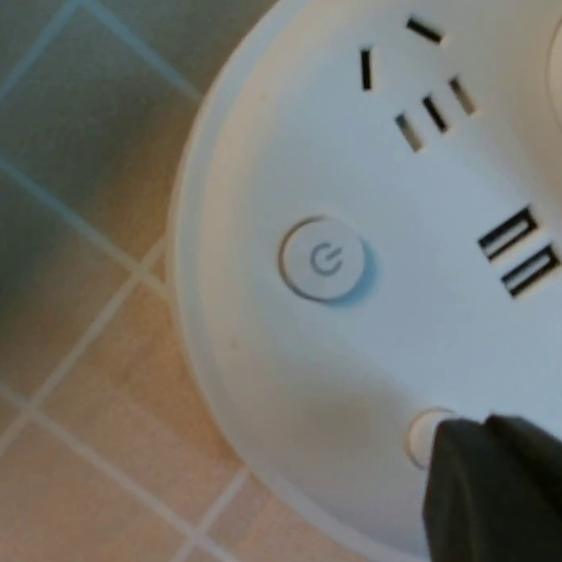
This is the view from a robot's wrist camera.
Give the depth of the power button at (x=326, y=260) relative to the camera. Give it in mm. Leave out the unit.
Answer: 132
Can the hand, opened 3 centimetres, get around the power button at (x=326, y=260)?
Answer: yes
